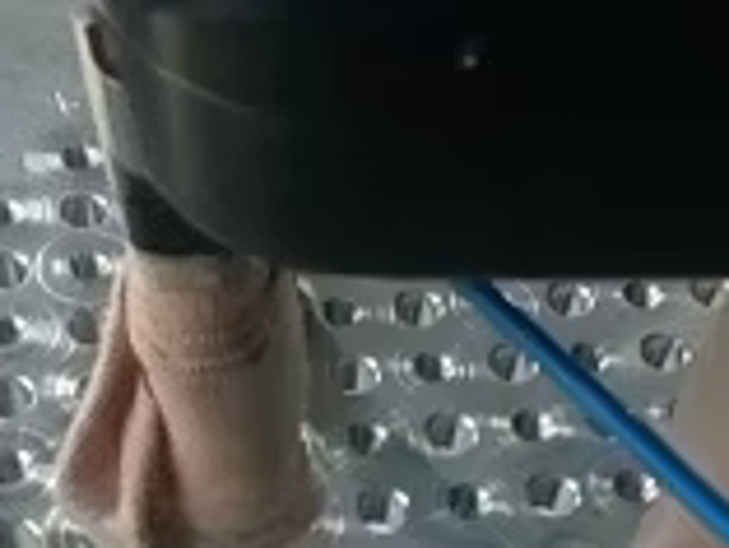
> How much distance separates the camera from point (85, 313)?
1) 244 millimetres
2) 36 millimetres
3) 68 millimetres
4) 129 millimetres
1) 244 millimetres
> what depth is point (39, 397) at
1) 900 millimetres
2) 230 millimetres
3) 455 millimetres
2) 230 millimetres
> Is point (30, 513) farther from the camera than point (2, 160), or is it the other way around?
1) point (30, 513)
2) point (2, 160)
2) point (2, 160)
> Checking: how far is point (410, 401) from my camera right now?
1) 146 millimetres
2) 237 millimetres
2) 237 millimetres
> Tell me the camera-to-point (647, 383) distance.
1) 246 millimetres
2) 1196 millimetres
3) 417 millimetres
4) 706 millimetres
1) 246 millimetres
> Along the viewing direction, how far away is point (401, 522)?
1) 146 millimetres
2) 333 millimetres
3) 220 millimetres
3) 220 millimetres
